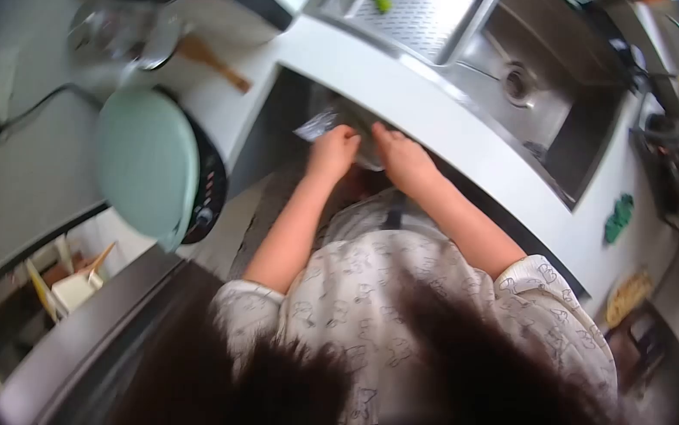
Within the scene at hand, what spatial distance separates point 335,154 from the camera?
40.5cm

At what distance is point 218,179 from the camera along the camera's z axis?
43.6 centimetres

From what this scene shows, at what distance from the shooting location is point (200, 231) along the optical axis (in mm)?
476

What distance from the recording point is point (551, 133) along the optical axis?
0.55 metres

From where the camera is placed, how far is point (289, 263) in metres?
0.36

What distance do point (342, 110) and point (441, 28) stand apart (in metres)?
0.28

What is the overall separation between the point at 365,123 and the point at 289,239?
274 mm

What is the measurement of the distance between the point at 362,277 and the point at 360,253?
0.178 ft

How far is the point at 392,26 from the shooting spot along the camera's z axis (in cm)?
44.0

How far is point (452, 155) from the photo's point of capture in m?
0.43

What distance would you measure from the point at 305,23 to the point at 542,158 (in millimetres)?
624

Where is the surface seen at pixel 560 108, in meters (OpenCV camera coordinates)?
(0.634, -0.297, 0.520)

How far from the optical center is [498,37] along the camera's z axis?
48.5cm

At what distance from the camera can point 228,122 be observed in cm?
43.4

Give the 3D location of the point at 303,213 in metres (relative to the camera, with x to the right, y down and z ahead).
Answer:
(-0.051, 0.001, 0.379)

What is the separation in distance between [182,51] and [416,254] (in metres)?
0.56

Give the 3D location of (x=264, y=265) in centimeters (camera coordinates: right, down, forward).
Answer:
(-10.3, 7.3, 35.2)
